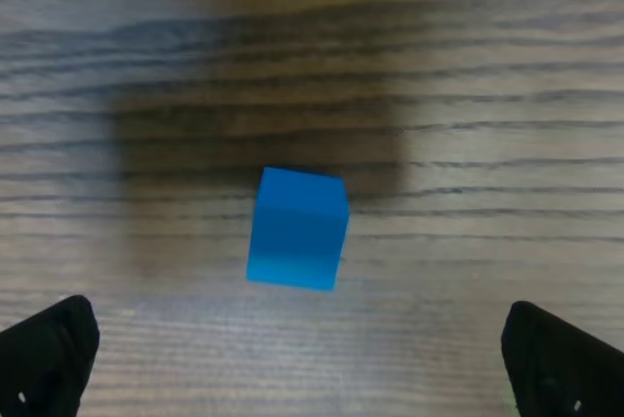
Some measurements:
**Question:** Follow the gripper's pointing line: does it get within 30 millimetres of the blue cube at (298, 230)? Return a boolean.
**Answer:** true

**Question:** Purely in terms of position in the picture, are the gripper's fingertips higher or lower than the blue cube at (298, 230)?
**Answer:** In the picture, the gripper's fingertips appear lower than the blue cube at (298, 230).

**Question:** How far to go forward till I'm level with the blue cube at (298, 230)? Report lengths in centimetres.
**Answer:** Still 2 centimetres.

